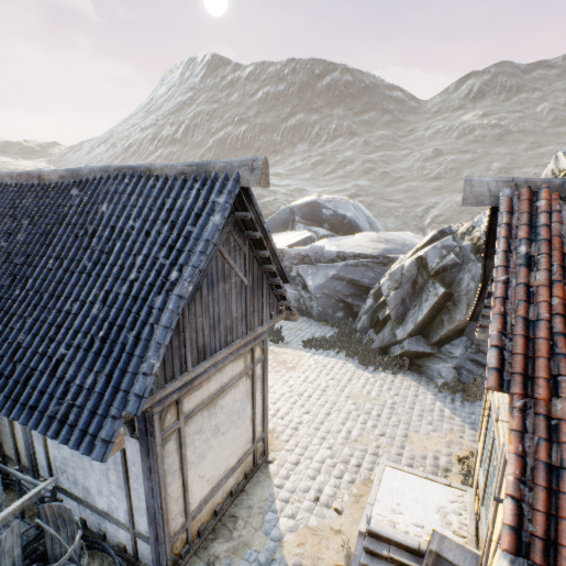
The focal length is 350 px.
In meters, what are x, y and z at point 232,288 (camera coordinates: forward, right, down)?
(5.97, -0.85, 0.09)

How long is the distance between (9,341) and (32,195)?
3289mm

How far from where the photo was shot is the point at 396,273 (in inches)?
513

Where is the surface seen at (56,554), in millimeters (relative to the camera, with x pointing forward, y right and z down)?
(5573, -3545, 4257)

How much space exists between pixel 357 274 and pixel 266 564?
40.7ft

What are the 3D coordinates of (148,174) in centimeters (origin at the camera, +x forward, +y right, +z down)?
(570, -215, -175)

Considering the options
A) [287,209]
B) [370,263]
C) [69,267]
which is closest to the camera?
[69,267]

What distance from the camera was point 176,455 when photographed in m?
5.13

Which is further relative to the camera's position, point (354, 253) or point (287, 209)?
point (287, 209)

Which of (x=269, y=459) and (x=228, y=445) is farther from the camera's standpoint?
(x=269, y=459)

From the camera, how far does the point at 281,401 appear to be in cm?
993

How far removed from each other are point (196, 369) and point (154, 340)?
4.28 ft

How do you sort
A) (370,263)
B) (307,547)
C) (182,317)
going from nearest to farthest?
1. (182,317)
2. (307,547)
3. (370,263)

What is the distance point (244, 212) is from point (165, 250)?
1.49 metres

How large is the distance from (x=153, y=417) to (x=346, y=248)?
18119mm

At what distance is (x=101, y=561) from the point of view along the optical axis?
17.8 ft

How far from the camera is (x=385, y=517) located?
5497mm

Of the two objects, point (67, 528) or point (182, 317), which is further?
point (67, 528)

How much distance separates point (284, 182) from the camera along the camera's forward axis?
60.8m

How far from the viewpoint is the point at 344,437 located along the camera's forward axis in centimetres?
843

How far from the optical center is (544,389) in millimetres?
3068

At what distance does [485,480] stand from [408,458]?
2716 mm

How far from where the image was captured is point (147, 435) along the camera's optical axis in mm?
4717
